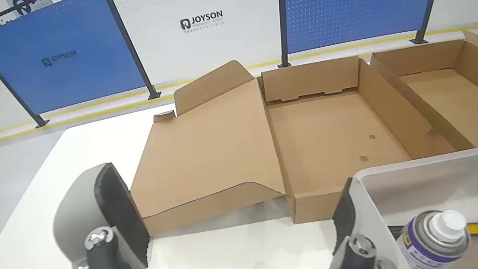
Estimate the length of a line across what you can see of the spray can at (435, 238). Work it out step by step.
Real size ≈ 4.4 cm
Opposite edges: (422, 212), (448, 263)
Size in pixels = √((448 - 422)² + (263 - 212)²) = 57 px
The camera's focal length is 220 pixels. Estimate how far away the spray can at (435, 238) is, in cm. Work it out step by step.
Distance from the camera = focal length · real size / size in pixels = 220 · 4.4 / 57 = 17.0 cm
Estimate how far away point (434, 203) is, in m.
0.284
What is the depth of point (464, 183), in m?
0.260
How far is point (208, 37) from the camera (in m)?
2.218
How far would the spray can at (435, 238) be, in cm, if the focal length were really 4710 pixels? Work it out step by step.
Distance from the camera = focal length · real size / size in pixels = 4710 · 4.4 / 57 = 363.6 cm
